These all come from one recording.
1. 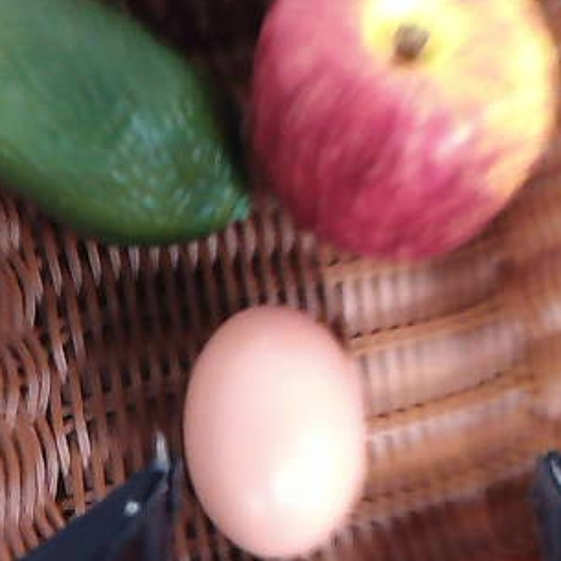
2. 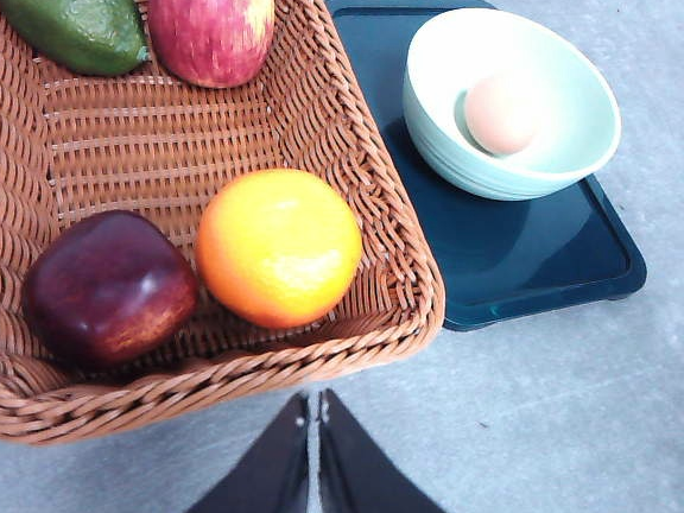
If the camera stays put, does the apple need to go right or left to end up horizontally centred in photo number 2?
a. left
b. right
b
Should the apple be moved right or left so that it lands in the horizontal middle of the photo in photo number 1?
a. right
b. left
b
